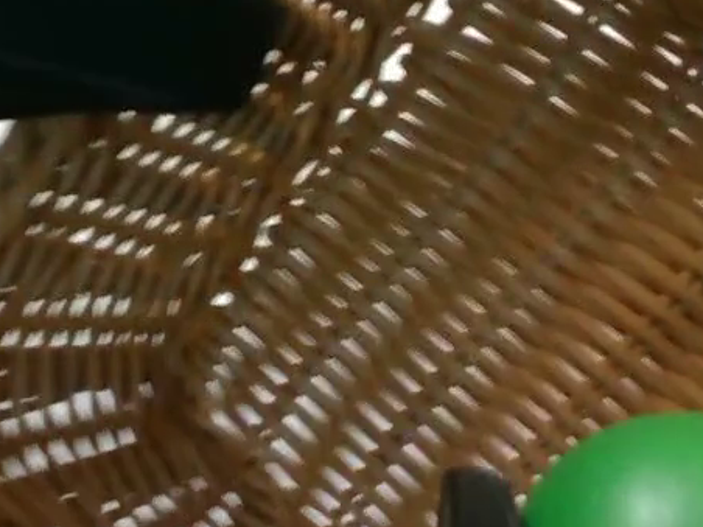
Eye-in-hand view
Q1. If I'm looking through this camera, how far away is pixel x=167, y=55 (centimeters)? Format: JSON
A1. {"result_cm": 17.0}

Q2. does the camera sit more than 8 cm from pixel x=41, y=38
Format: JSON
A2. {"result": true}

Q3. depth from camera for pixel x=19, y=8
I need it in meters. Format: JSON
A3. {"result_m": 0.145}

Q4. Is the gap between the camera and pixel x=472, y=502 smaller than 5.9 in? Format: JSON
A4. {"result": true}

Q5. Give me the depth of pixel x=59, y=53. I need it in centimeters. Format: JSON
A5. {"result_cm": 15.3}

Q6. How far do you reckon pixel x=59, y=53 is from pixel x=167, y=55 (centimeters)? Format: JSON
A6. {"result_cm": 2.3}

